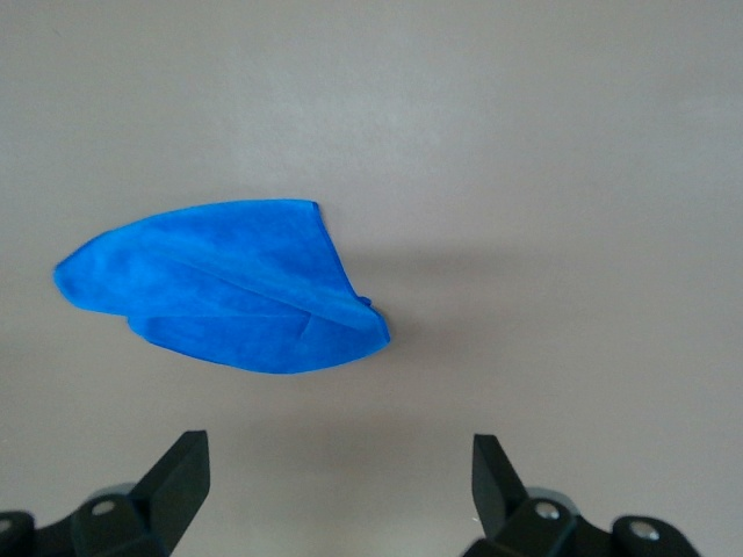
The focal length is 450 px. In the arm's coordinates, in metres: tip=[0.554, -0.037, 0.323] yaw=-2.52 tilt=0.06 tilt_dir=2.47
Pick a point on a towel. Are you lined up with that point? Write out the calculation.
Towel: pixel (233, 283)
Spot straight below the gripper: (355, 283)
Offset right in the picture ~ -0.126 m
Offset up in the picture ~ 0.005 m
Picture right, in the arm's axes = (cos(yaw), sin(yaw)) = (cos(-2.52), sin(-2.52)) = (-0.813, -0.582)
Picture up, in the arm's axes = (-sin(yaw), cos(yaw)) = (0.582, -0.813)
Move = offset right * picture right + offset up * picture up = -0.126 * (-0.813, -0.582) + 0.005 * (0.582, -0.813) = (0.105, 0.069) m
New position = tip + move = (0.554, -0.037) + (0.105, 0.069) = (0.659, 0.032) m
Length of the move = sqrt(0.105**2 + 0.069**2) = 0.126 m
Lined up (within 0.02 m)? 0.126 >= 0.02, so no
